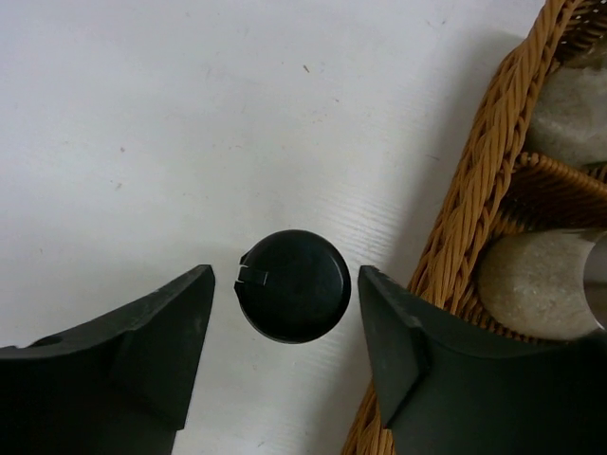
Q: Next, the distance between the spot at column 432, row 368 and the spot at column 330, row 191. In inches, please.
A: Approximately 7.3 in
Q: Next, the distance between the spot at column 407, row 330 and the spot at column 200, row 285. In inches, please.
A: Approximately 2.9 in
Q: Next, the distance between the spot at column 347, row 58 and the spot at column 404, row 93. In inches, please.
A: Approximately 1.8 in
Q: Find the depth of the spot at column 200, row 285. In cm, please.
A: Approximately 12.9 cm
